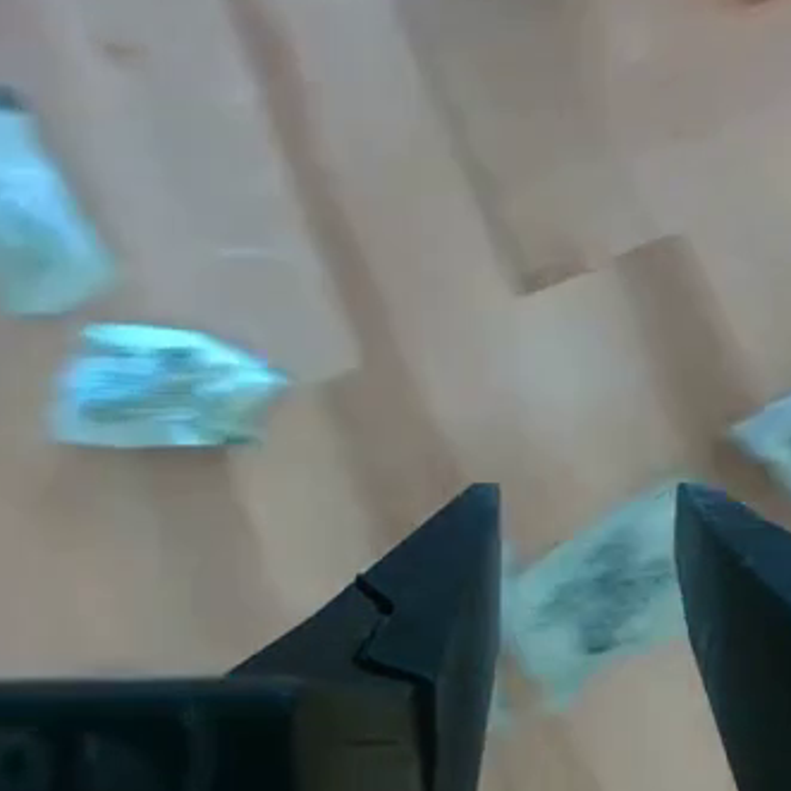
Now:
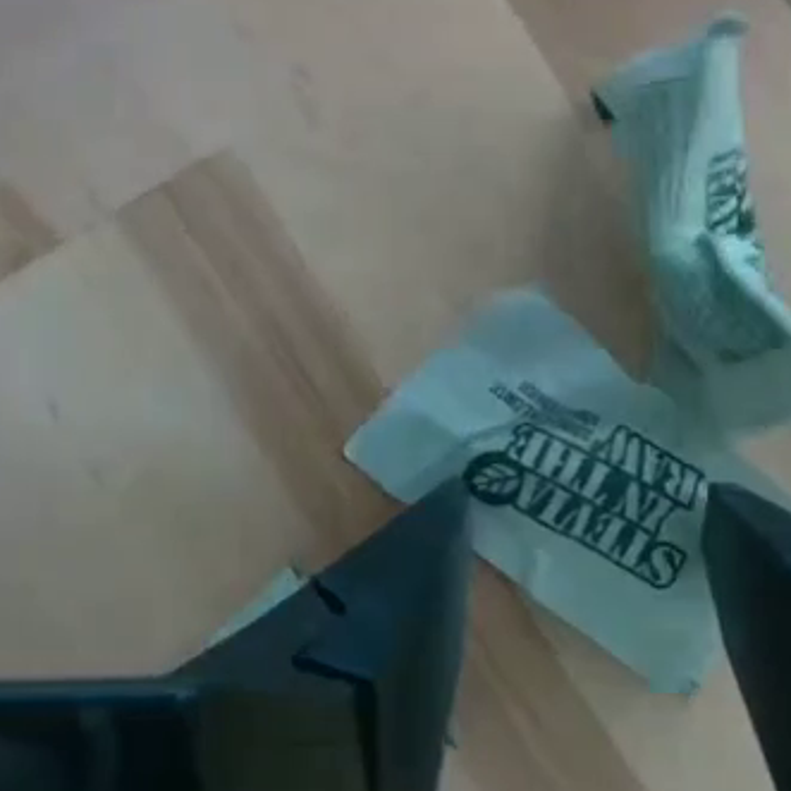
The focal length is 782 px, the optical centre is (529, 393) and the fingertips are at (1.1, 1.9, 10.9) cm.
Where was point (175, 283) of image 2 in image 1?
[642, 306]
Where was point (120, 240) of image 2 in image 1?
[615, 276]
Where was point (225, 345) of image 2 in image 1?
[664, 356]
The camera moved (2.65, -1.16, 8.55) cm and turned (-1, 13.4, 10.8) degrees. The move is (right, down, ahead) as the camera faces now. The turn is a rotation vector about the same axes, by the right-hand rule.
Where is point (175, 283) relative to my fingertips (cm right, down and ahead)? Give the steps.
Same point in image 1: (642, 306)
Lens distortion: small
With the camera's turn undone = (642, 306) rotated by (1, -13.4, -10.8) degrees = (440, 290)
Parallax in x = 440 - 175 = 265 px
Pixels from centre = 440 - 529 = -89 px
Depth = (focal length · move right - pixels from centre · move ahead) / parallax = (782 · 2.65 - (-89) · 8.55) / 265 = (2072.3 - (-760.95)) / 265 = 2833.25 / 265 = 10.7 cm
Right of the camera = (x - centre x) · depth / focal length = (175 - 529) · 10.7 / 782 = -4.8 cm
Down from the camera = (y - centre y) · depth / focal length = (283 - 393) · 10.7 / 782 = -1.5 cm
From the fingertips = (right, down, depth) - fingertips = (-4.8, -1.5, 10.7) - (1.1, 1.9, 10.9) = (-5.9, -3.4, -0.2) cm
Between the fingers? no
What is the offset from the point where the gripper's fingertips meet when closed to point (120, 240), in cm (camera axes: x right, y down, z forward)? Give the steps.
Same point in image 1: (615, 276)
Lens distortion: small
With the camera's turn undone = (615, 276) rotated by (1, -13.4, -10.8) degrees = (407, 265)
Parallax in x = 407 - 120 = 287 px
Pixels from centre = 407 - 529 = -122 px
Depth = (focal length · move right - pixels from centre · move ahead) / parallax = (782 · 2.65 - (-122) · 8.55) / 287 = (2072.3 - (-1043.1)) / 287 = 3115.4 / 287 = 10.9 cm
Right of the camera = (x - centre x) · depth / focal length = (120 - 529) · 10.9 / 782 = -5.7 cm
Down from the camera = (y - centre y) · depth / focal length = (240 - 393) · 10.9 / 782 = -2.1 cm
From the fingertips = (right, down, depth) - fingertips = (-5.7, -2.1, 10.9) - (1.1, 1.9, 10.9) = (-6.8, -4.0, 0.0) cm
Between the fingers? no
